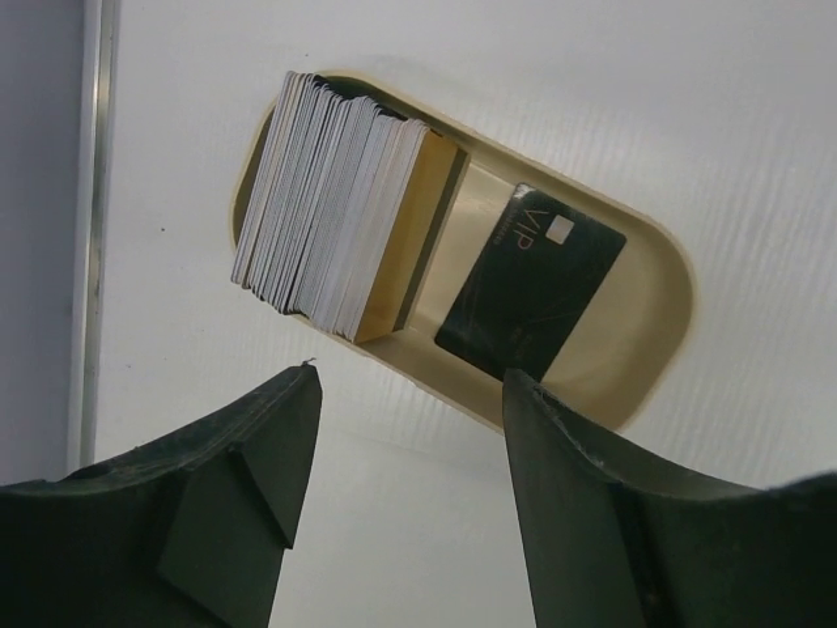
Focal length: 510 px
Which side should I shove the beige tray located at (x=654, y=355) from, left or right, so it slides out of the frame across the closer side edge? left
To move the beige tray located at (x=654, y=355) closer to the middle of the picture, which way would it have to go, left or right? left
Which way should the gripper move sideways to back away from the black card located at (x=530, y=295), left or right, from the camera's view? left
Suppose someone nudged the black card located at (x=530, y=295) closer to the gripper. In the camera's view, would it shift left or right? left
